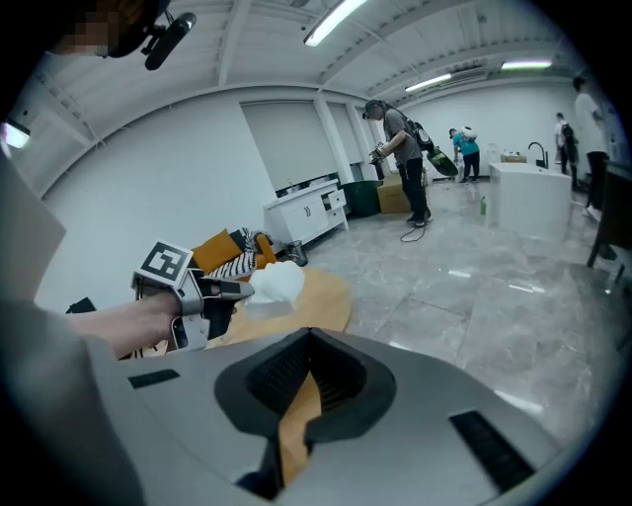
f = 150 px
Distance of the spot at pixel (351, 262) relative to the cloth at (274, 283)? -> The distance is about 121.6 centimetres.
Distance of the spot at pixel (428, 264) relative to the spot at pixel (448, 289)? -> The distance is about 29.5 centimetres.
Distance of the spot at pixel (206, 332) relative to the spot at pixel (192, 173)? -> The distance is about 210.8 centimetres.
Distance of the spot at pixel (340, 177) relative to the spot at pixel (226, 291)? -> The distance is about 320.6 centimetres.
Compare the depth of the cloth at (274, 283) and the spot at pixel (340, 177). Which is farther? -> I think the spot at pixel (340, 177).
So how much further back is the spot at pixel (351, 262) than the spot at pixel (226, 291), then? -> Around 118.6 centimetres, I think.
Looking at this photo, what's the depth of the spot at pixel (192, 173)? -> Around 137.8 centimetres.
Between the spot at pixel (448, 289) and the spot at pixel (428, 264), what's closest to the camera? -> That's the spot at pixel (448, 289).
